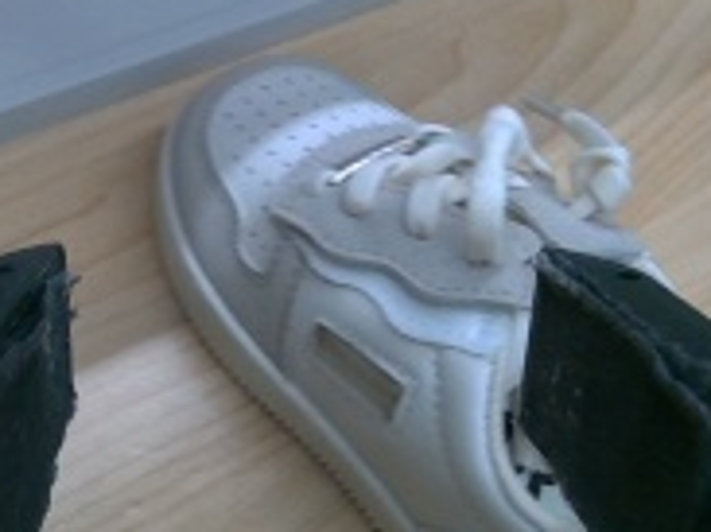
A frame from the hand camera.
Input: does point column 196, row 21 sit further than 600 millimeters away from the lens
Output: No.
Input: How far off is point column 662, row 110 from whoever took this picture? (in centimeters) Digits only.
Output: 29.6
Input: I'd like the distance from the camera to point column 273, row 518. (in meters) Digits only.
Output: 0.189
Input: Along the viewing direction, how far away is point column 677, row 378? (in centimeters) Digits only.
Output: 8.1
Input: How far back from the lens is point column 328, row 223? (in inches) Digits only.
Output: 6.7
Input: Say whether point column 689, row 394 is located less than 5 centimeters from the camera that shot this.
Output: No.
